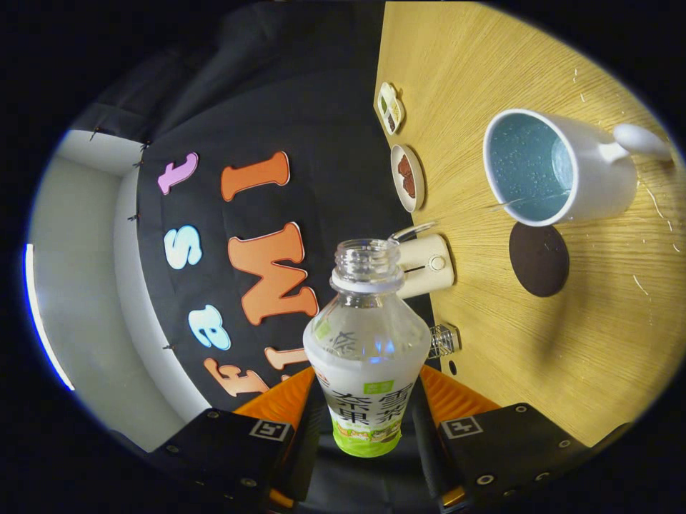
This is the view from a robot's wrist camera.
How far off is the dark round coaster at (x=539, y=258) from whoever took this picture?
193 millimetres

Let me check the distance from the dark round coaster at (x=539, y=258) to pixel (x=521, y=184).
134 millimetres

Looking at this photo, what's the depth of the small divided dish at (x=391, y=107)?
472 millimetres

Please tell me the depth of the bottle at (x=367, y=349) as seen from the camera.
87 millimetres

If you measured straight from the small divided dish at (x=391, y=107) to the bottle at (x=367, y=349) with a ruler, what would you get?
625 millimetres

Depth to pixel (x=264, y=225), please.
804 millimetres

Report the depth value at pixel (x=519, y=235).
219 millimetres

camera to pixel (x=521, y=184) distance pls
120 millimetres

